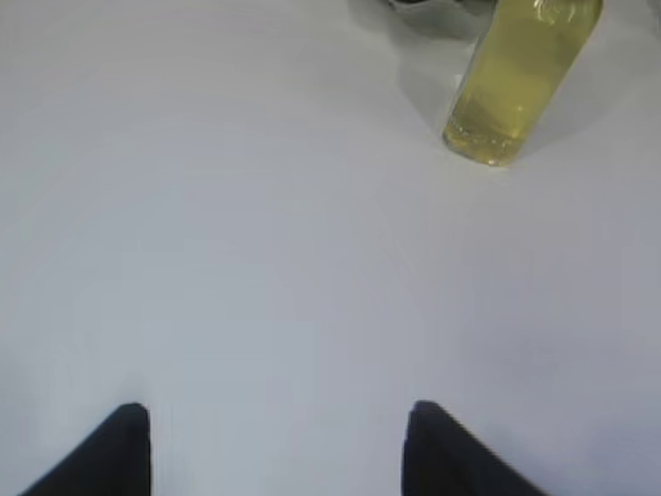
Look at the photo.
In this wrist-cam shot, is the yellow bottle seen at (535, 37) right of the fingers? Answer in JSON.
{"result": true}
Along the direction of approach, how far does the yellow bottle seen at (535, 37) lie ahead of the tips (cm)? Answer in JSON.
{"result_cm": 32.6}
